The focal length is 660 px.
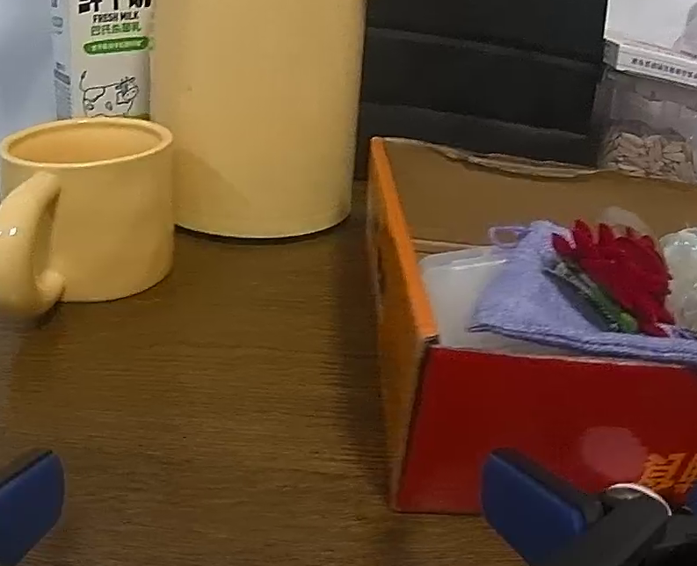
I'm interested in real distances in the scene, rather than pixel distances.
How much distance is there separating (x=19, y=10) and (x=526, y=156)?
529mm

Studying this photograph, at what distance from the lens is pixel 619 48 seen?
18.14 inches

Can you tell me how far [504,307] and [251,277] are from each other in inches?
7.39

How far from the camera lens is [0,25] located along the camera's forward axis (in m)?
0.59

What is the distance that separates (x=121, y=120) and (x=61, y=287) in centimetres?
11.3

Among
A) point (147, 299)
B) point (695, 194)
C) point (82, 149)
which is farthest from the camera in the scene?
point (695, 194)

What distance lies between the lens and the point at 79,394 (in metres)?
0.26

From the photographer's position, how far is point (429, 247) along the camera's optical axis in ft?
1.37

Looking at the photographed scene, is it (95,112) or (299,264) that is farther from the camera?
(95,112)

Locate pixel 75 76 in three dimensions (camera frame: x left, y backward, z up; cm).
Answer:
(20.2, -44.5, 15.7)

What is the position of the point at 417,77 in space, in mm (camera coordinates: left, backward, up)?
(-59, -522, 168)

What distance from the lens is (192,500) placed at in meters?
0.22

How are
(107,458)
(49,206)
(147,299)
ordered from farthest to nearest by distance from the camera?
(147,299) → (49,206) → (107,458)

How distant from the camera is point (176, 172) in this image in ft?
1.31

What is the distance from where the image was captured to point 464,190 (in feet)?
1.33

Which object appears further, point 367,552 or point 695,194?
point 695,194

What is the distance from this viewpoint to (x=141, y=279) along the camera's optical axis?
33.7cm

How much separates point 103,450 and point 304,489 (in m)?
0.08

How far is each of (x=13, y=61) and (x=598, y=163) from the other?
0.60 m

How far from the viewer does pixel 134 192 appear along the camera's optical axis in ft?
1.03

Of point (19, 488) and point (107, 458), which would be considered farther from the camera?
point (107, 458)

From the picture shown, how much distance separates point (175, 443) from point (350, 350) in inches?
4.07

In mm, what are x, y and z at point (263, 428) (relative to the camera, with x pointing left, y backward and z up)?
(33, -256, -58)
